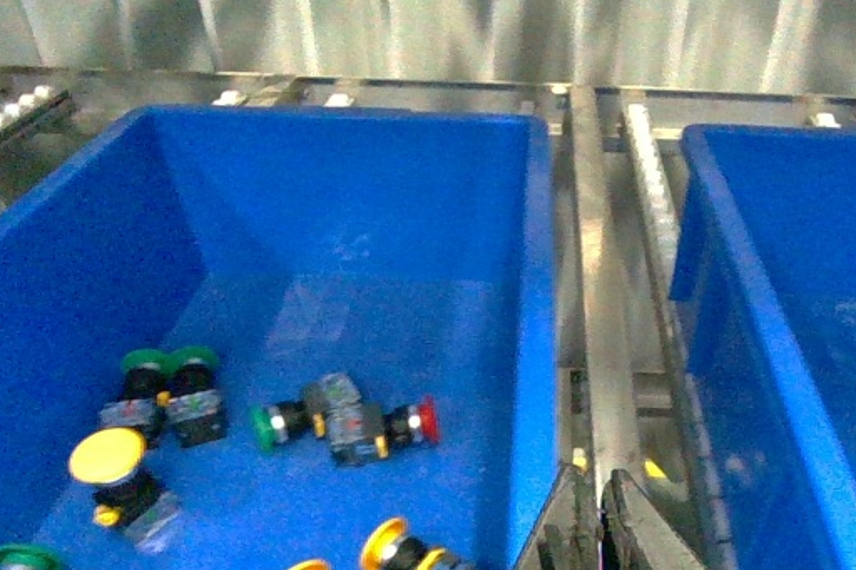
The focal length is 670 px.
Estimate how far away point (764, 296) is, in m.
0.394
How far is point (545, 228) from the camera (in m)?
0.481
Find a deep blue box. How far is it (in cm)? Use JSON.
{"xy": [855, 507], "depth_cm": 27.9}
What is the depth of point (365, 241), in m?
0.655
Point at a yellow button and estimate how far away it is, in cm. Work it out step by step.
Pixel: (104, 458)
Edges: (71, 456), (141, 456)
Span in the image = 141 - 71 = 70 px
Actual span: about 4.3 cm
Distance from the camera = focal length * actual span / span in the image = 670 * 4.3 / 70 = 41.2 cm
